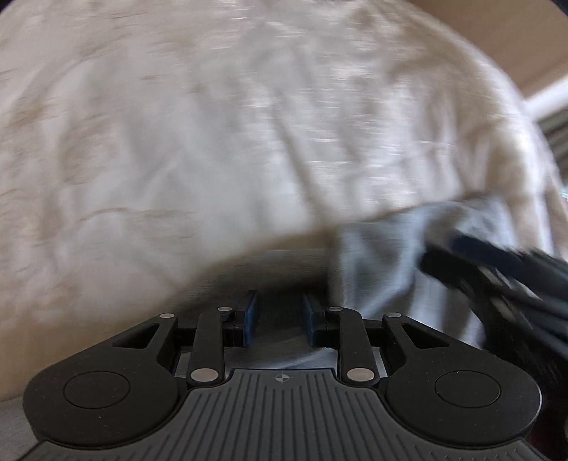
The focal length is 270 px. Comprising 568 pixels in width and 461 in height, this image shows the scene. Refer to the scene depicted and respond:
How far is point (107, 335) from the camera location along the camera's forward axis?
4.53 inches

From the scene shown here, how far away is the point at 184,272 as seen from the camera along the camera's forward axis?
5.53 inches

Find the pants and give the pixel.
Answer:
(383, 262)

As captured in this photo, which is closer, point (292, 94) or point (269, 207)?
point (269, 207)

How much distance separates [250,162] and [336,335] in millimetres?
125

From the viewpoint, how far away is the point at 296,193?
0.581 ft

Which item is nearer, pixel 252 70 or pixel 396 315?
pixel 396 315

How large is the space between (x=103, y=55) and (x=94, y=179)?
0.429ft

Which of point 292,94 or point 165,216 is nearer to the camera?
point 165,216

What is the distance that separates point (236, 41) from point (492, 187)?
376mm

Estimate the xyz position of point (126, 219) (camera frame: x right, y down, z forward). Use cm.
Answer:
(-9.2, -1.1, 13.5)

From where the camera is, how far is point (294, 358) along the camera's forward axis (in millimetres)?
139

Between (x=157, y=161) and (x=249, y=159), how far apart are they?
62 mm

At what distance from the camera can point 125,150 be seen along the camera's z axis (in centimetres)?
14.2

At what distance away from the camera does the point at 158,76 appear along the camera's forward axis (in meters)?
0.162

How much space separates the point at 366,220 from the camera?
0.191 metres

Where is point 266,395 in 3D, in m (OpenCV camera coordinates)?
(-0.004, 0.037, 0.054)

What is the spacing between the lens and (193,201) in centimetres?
15.2
